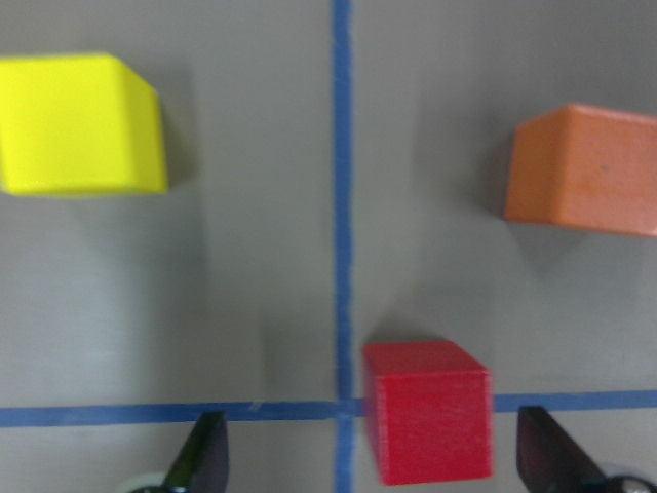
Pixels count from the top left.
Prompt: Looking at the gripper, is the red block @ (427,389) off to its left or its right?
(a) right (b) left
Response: a

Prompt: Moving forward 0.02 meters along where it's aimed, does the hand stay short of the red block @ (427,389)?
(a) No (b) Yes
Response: b

